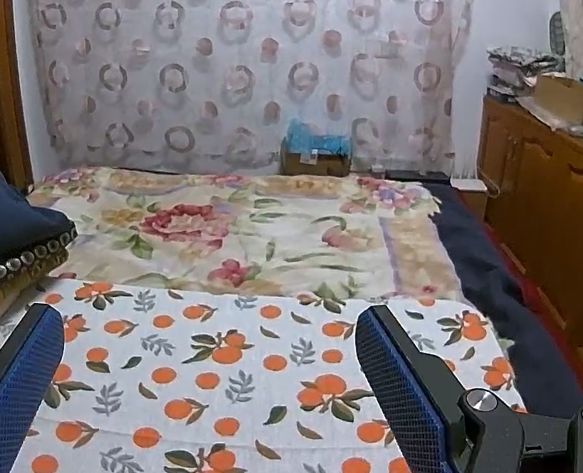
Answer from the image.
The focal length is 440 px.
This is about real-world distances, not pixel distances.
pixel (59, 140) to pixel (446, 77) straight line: 2.02 meters
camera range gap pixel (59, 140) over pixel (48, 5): 0.34 meters
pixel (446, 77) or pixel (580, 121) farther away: pixel (446, 77)
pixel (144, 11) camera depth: 1.81 meters
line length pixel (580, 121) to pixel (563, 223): 0.37 meters
